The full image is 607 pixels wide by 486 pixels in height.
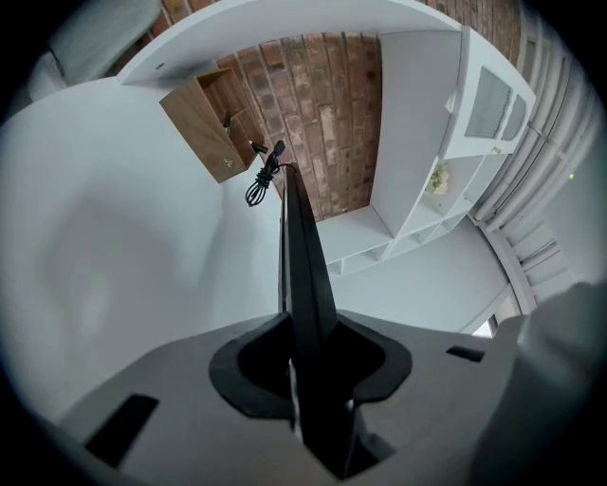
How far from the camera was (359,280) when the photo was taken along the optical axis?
846mm

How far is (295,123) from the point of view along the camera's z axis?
0.401 m

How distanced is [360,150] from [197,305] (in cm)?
71.3

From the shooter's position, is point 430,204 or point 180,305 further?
point 430,204

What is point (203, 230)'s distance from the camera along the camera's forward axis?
0.674 ft

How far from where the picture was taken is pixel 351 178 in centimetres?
64.9

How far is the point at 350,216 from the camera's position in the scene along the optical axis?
709mm

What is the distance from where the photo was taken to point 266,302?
35.6 cm

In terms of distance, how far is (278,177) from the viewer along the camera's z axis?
55.8 cm

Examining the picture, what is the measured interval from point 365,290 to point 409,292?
36.1 centimetres

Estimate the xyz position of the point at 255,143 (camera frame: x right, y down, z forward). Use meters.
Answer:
(-0.112, -0.223, 0.280)

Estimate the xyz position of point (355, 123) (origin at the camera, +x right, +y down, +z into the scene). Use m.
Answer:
(0.187, -0.439, 0.429)

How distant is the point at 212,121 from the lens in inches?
6.72

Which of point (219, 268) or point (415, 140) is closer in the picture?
point (219, 268)

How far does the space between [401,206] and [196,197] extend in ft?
2.009

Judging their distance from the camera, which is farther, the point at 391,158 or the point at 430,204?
the point at 430,204

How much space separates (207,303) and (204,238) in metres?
0.101
